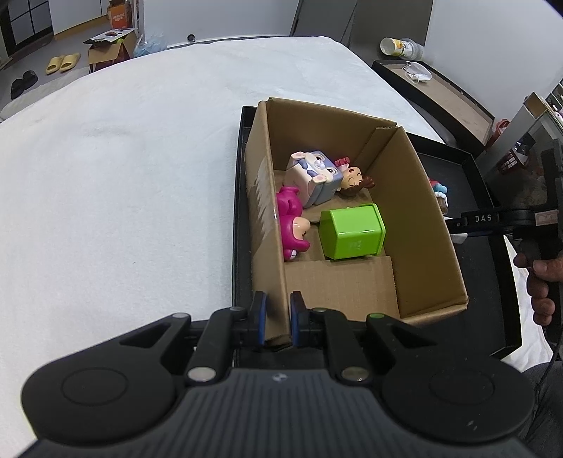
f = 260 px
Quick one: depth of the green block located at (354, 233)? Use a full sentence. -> The green block located at (354, 233) sits 8.9 in from the camera.
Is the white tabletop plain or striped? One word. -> Plain
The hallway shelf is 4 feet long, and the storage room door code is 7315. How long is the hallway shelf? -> The hallway shelf is 4 feet long.
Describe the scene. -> An open cardboard box holding a few colorful toy-like items sits on a black tray on a white table. Black gripper fingers reach in from the bottom edge, and a hand holds a black device at the right. Slippers and another box are on the floor in the background.
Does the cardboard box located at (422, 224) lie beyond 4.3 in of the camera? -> Yes.
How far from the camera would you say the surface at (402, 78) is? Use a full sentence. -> The camera is separated from the surface at (402, 78) by 19.9 in.
